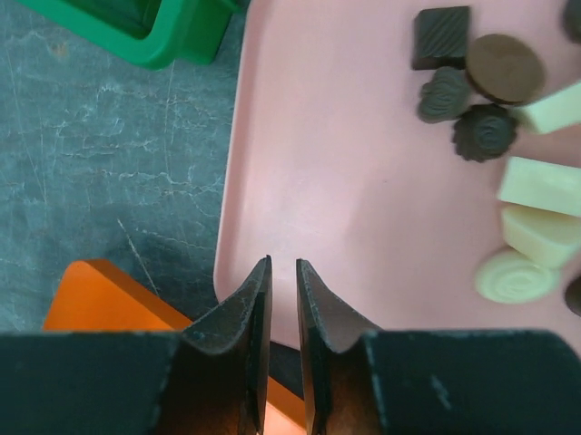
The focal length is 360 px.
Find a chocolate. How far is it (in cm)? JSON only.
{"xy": [440, 27], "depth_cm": 16.9}
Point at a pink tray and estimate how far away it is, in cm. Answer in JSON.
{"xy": [349, 186], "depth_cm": 20.6}
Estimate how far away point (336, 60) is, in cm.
20.0
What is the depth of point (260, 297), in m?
0.103
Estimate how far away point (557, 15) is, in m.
0.160
